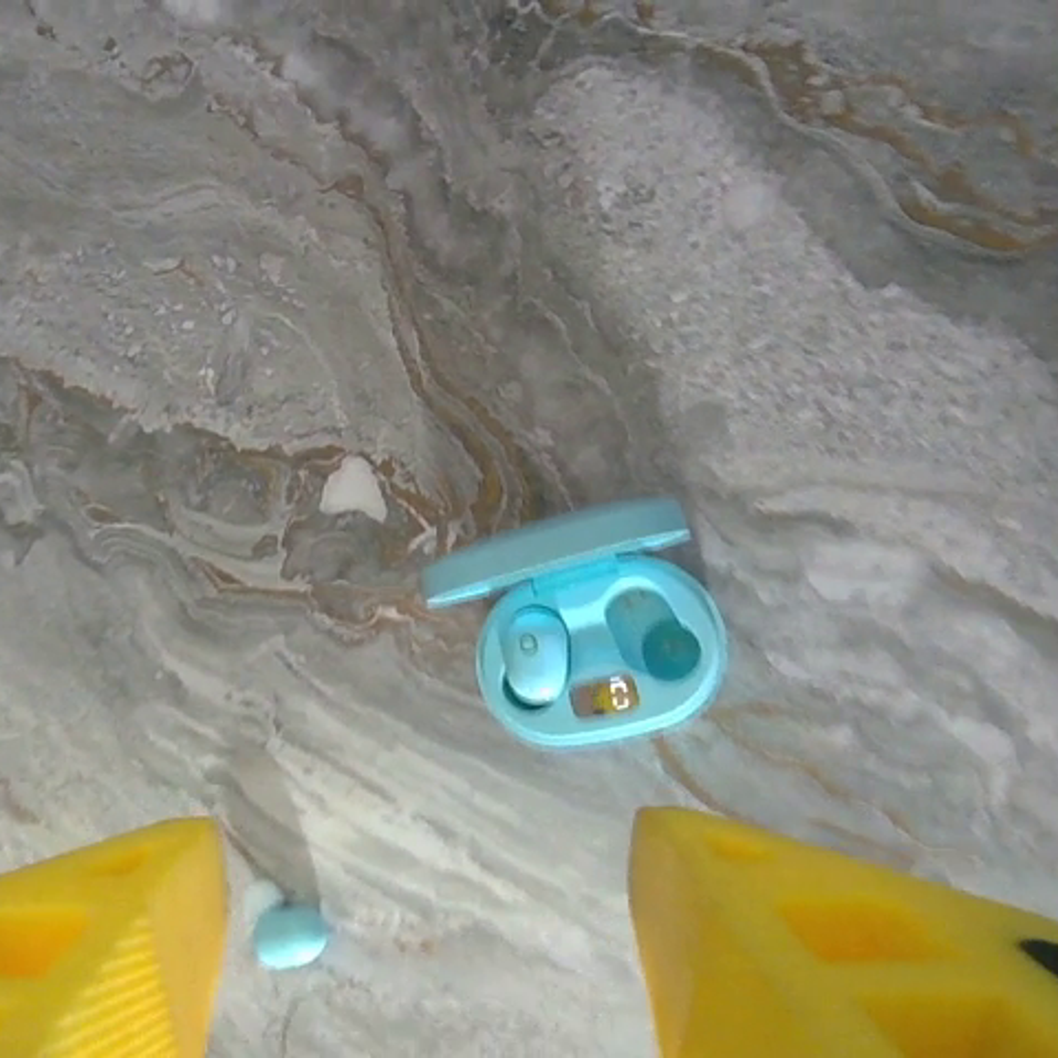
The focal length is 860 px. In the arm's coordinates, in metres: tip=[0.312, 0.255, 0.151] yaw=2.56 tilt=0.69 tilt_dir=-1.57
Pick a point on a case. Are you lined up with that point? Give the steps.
Case: pixel (602, 728)
Going straight down, the gripper lands at: (636, 735)
Offset right in the picture ≈ -0.008 m
Offset up in the picture ≈ 0.002 m
Picture right, in the arm's axes = (cos(yaw), sin(yaw)) = (cos(2.56), sin(2.56)) = (-0.836, 0.549)
Picture up, in the arm's axes = (-sin(yaw), cos(yaw)) = (-0.549, -0.836)
Move = offset right × picture right + offset up × picture up = -0.008 × (-0.836, 0.549) + 0.002 × (-0.549, -0.836) = (0.006, -0.006) m
New position = tip + move = (0.312, 0.255) + (0.006, -0.006) = (0.318, 0.249) m
Distance to move = √(0.006² + (-0.006)²) = 0.008 m
Lined up (within 0.02 m)? 0.008 < 0.02, so yes
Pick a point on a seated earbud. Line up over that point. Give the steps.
Seated earbud: pixel (532, 655)
Going straight down, the gripper lands at: (636, 735)
Offset right in the picture ≈ -0.022 m
Offset up in the picture ≈ 0.019 m
Picture right, in the arm's axes = (cos(yaw), sin(yaw)) = (cos(2.56), sin(2.56)) = (-0.836, 0.549)
Picture up, in the arm's axes = (-sin(yaw), cos(yaw)) = (-0.549, -0.836)
Move = offset right × picture right + offset up × picture up = -0.022 × (-0.836, 0.549) + 0.019 × (-0.549, -0.836) = (0.008, -0.028) m
New position = tip + move = (0.312, 0.255) + (0.008, -0.028) = (0.320, 0.227) m
Distance to move = √(0.008² + (-0.028)²) = 0.029 m
Lined up already (within 0.02 m)? 0.029 ≥ 0.02, so no
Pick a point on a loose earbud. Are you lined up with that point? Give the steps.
Loose earbud: pixel (287, 935)
Going straight down, the gripper lands at: (636, 735)
Offset right in the picture ≈ -0.099 m
Offset up in the picture ≈ -0.057 m
Picture right, in the arm's axes = (cos(yaw), sin(yaw)) = (cos(2.56), sin(2.56)) = (-0.836, 0.549)
Picture up, in the arm's axes = (-sin(yaw), cos(yaw)) = (-0.549, -0.836)
Move = offset right × picture right + offset up × picture up = -0.099 × (-0.836, 0.549) + (-0.057) × (-0.549, -0.836) = (0.114, -0.007) m
New position = tip + move = (0.312, 0.255) + (0.114, -0.007) = (0.426, 0.248) m
Distance to move = √(0.114² + (-0.007)²) = 0.114 m
Lined up (within 0.02 m)? 0.114 ≥ 0.02, so no
